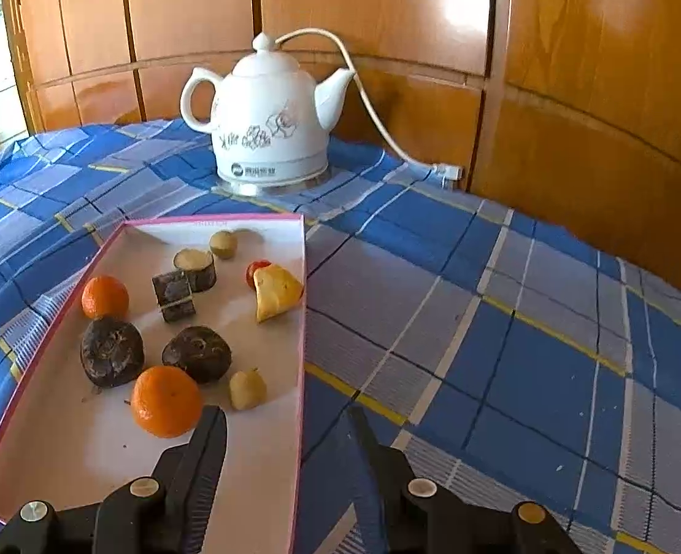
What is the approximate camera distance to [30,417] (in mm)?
175

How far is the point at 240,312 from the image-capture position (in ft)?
0.93

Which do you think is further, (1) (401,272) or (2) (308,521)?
(1) (401,272)

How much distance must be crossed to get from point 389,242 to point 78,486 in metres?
0.34

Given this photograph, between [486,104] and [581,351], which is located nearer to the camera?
[581,351]

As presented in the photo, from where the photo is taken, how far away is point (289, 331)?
0.886 ft

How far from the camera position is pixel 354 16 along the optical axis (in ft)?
1.51

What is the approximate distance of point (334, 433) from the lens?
0.21 m

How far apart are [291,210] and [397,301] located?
0.564 ft

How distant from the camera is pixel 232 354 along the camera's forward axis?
25.1 centimetres

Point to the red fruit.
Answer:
(250, 275)

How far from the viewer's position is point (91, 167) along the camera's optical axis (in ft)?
1.84

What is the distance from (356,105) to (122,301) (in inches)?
17.87

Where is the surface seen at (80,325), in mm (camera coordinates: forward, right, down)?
(252, -210, 35)

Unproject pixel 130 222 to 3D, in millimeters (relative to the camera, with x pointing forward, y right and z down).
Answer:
(338, -210, -60)

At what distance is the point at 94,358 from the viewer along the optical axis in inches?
8.12

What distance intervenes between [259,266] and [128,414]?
152 mm

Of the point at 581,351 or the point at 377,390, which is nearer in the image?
the point at 377,390
